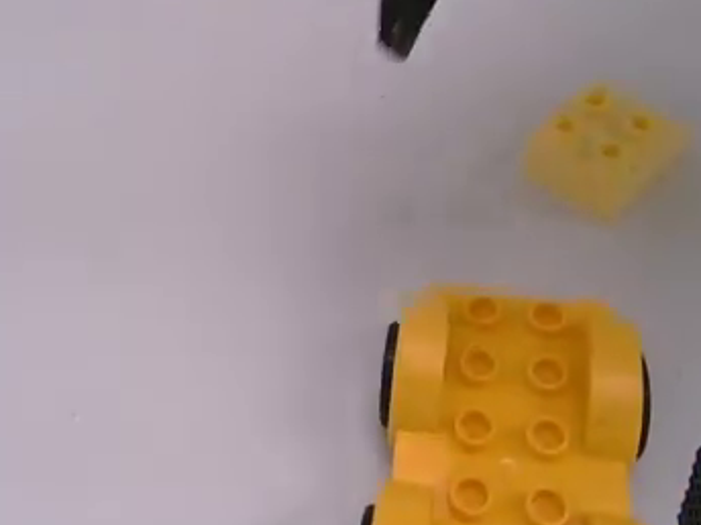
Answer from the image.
1. Which of the two, the point at (343, 41) or the small yellow brick @ (604, 149), is further from the camera?
The point at (343, 41), by depth.
2. What is the depth value of the point at (644, 401)? No need to be exact.
It's 7 inches away.
3. Which is nearer to us in this shot, the point at (575, 104) or the point at (598, 326)?
Should be the point at (598, 326).
4. What is the depth value of the point at (659, 324)? No need to be exact.
Estimated at 9 inches.
5. depth from camera for the point at (217, 241)
No need to be exact.
About 10 inches.
6. Tell me the distance from the camera to the point at (547, 369). No need to be exact.
Its depth is about 8 inches.
